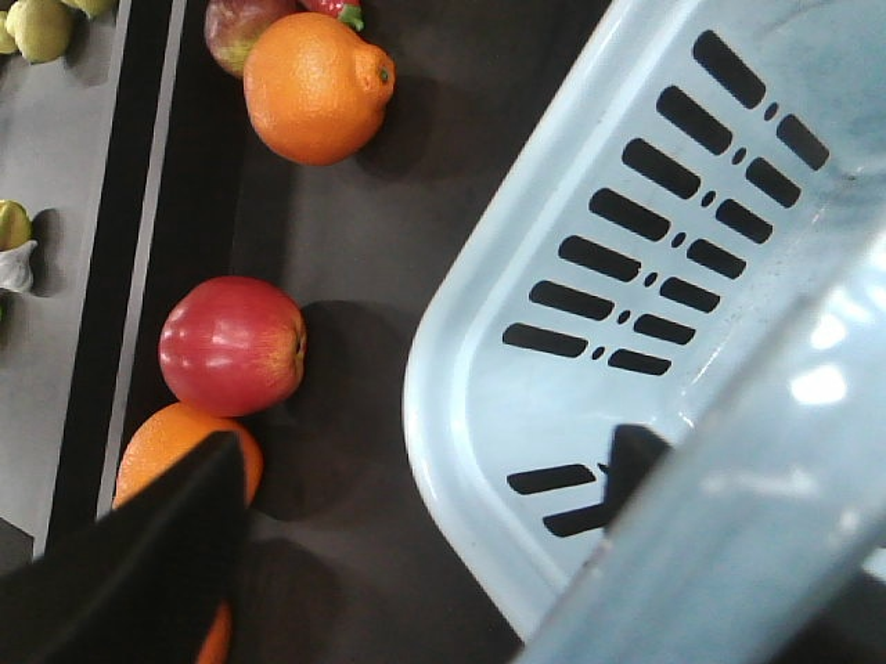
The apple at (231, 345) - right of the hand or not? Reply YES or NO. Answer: NO
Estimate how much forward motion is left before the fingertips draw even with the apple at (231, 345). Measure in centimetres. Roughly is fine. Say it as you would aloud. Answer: twenty-eight centimetres
